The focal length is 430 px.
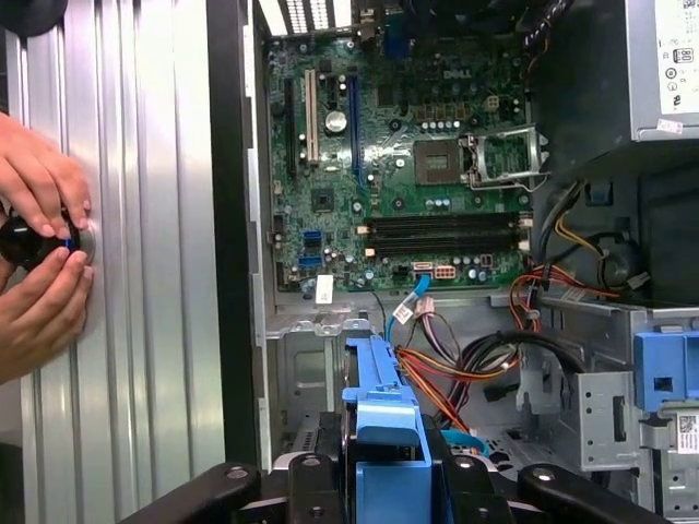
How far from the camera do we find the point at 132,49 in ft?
1.429

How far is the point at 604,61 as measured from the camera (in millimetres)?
290

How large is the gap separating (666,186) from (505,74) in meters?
0.174

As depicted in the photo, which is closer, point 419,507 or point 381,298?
point 419,507

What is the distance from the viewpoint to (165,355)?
0.435 m

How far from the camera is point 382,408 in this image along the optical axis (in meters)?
0.124

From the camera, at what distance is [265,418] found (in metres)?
0.263

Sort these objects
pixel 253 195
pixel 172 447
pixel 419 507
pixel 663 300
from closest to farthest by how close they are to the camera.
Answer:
1. pixel 419 507
2. pixel 253 195
3. pixel 663 300
4. pixel 172 447

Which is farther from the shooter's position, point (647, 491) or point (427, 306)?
point (427, 306)

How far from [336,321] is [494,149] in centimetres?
23.4

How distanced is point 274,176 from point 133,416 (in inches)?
11.15

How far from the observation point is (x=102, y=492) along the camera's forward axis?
435 millimetres

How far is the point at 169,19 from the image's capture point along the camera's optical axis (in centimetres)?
43.5

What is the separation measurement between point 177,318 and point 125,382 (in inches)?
3.36

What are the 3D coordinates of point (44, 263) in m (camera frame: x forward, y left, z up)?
(0.388, 0.278, 0.004)

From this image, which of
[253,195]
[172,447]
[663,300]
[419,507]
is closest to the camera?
[419,507]

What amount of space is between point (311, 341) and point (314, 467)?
32.5cm

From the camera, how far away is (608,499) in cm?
9.5

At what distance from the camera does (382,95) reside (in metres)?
0.409

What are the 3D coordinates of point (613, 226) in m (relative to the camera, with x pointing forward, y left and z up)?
(0.413, -0.254, 0.040)

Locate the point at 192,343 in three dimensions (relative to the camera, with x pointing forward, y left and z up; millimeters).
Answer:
(435, 158, -76)

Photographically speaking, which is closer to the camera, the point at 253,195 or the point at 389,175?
the point at 253,195

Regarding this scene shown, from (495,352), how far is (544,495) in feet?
0.963
